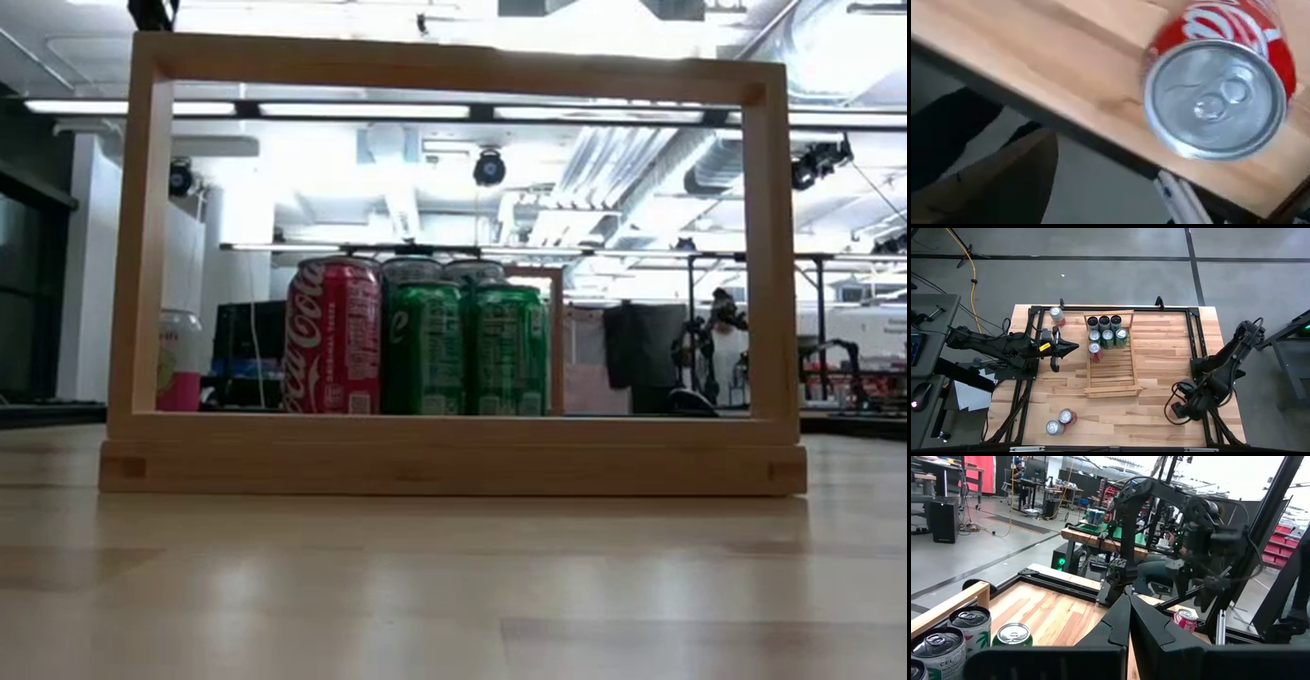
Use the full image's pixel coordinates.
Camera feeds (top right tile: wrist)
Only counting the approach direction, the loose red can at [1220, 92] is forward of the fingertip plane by 0.8 inches.
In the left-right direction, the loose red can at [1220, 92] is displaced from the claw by 0.4 inches right.
